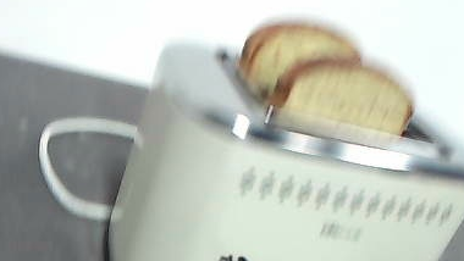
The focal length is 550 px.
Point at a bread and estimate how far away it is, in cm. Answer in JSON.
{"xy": [276, 46], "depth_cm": 39.8}
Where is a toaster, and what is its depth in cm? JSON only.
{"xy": [347, 215], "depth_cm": 37.5}
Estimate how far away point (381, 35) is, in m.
0.885
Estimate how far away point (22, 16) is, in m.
0.735
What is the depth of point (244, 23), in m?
0.821
